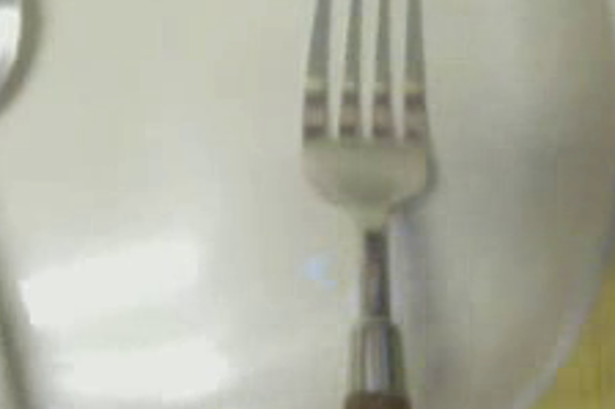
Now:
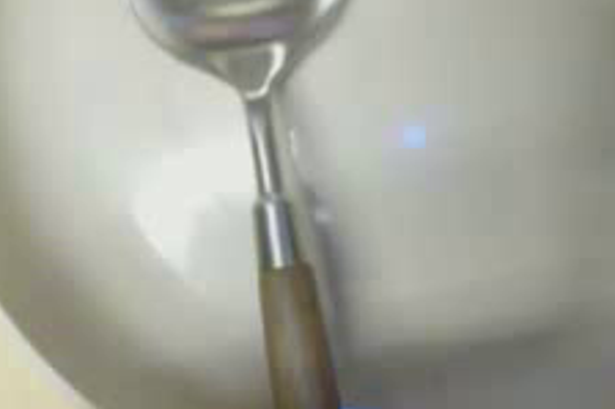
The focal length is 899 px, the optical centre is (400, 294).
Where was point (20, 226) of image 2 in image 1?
out of view
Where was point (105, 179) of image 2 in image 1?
out of view
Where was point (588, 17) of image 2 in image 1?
[267, 77]
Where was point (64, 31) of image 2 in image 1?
out of view
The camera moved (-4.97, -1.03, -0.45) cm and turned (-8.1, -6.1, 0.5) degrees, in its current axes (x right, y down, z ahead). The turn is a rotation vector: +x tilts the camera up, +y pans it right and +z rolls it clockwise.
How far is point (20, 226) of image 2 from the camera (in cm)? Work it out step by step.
In image 1: out of view, so can't triangulate
Estimated depth ≈ 16.6 cm
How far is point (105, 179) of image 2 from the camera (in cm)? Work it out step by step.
In image 1: out of view, so can't triangulate
Estimated depth ≈ 17.7 cm
